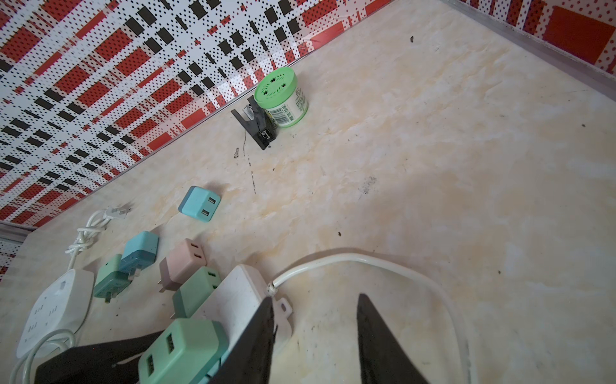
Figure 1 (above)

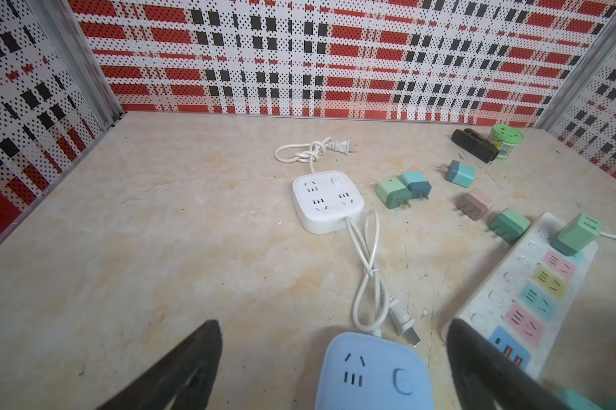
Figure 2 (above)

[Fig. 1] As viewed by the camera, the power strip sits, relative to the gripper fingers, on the left.
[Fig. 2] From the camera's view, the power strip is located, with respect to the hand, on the right.
